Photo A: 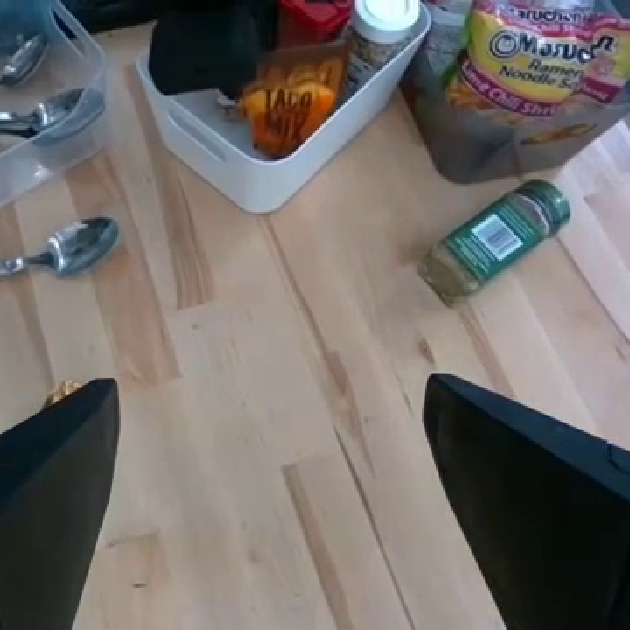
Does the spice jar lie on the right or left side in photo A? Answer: right
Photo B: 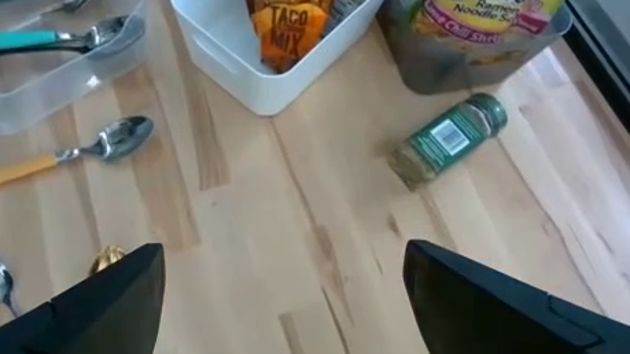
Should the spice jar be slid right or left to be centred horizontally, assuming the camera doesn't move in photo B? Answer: left
